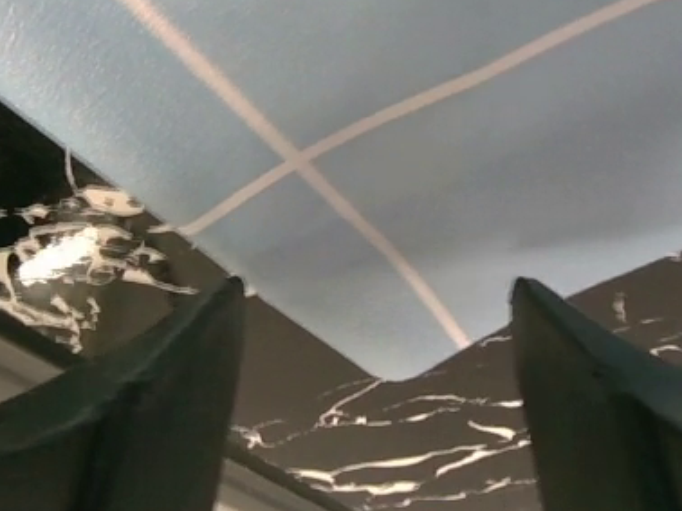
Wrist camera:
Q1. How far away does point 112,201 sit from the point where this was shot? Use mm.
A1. 150 mm

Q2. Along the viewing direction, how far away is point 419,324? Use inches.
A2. 7.5 in

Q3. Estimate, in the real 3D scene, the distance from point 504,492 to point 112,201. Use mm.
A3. 223 mm

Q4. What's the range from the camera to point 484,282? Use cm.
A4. 17.5 cm

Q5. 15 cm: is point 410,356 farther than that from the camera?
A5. Yes

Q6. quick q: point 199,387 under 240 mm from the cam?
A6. Yes

